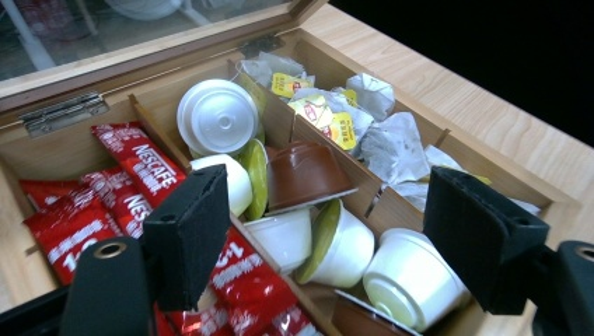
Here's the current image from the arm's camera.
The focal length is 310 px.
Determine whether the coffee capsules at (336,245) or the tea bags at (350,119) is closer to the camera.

the coffee capsules

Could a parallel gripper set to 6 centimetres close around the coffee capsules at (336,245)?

yep

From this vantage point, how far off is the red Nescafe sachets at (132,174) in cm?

approximately 14.8 centimetres

